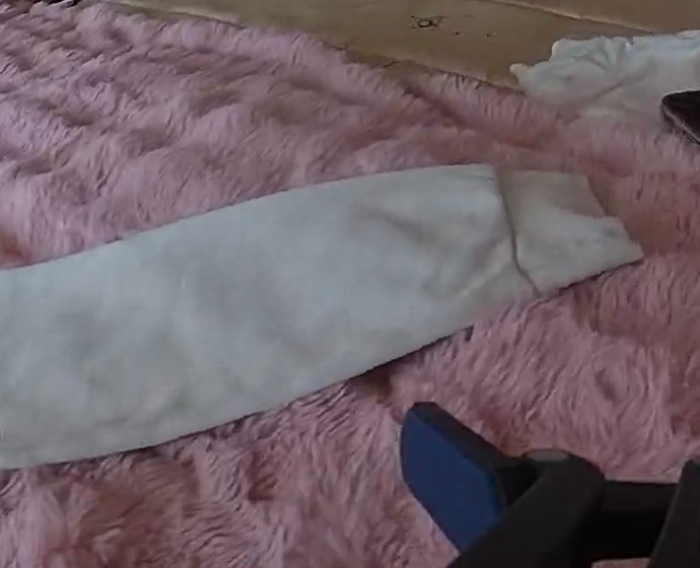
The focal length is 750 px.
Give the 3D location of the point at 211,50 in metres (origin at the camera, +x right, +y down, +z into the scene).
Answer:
(-0.146, -0.254, 0.790)

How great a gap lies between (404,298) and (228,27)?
57.6 centimetres

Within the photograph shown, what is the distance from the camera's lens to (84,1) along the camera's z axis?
1.259 meters

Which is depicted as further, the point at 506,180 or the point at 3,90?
the point at 3,90

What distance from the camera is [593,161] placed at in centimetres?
44.2

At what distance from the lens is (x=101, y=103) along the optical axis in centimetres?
67.4

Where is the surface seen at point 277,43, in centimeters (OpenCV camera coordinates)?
(-6.9, -24.3, 74.1)

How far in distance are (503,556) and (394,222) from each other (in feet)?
1.040

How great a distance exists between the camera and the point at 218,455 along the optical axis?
0.319 m

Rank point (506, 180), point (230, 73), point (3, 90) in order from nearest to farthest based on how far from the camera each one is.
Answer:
1. point (506, 180)
2. point (230, 73)
3. point (3, 90)

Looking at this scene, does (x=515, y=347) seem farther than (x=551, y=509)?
Yes

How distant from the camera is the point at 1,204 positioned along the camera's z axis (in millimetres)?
544

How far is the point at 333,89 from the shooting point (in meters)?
0.608

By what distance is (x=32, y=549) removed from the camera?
0.944ft

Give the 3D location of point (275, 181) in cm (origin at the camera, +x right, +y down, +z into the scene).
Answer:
(-4.5, -6.3, 46.0)

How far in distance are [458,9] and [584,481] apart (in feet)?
2.698

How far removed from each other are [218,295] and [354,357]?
3.61 inches

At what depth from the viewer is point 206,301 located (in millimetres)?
387

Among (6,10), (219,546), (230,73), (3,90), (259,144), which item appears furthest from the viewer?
(6,10)

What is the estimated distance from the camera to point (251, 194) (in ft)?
1.479

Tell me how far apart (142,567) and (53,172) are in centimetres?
36.2

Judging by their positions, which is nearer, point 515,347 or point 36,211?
point 515,347

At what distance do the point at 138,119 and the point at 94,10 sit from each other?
49.1cm
